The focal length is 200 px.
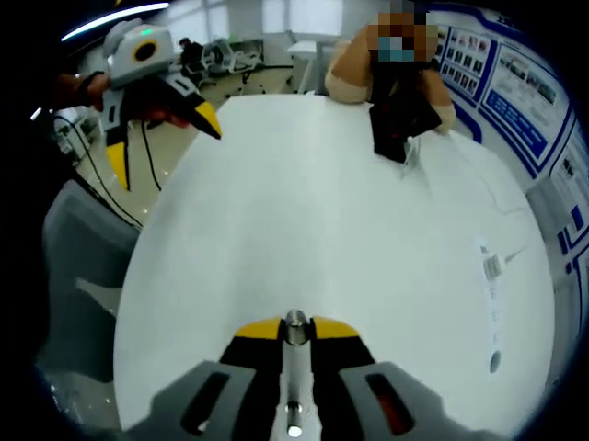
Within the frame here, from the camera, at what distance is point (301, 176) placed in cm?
29.1

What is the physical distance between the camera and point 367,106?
461 mm

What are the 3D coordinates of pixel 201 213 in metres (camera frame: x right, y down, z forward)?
(-0.137, -0.020, 0.251)

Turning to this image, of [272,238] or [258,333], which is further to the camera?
[272,238]

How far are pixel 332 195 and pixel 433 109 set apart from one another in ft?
0.847

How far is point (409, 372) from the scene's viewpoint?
5.84 inches

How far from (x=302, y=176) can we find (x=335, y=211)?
0.079 metres

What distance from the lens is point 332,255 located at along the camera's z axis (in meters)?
0.226

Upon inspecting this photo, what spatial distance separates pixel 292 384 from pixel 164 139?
2551mm

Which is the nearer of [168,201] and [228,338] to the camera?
[228,338]

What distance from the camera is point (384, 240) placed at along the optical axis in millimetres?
237

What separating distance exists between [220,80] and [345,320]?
14.104 feet

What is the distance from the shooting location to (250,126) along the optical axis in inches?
14.62

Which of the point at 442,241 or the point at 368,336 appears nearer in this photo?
the point at 368,336

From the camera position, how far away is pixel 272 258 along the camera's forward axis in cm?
22.2

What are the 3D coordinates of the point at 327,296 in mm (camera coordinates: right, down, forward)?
(32, 75, 201)

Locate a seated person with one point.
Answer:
[396,82]

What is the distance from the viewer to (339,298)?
20.0 centimetres
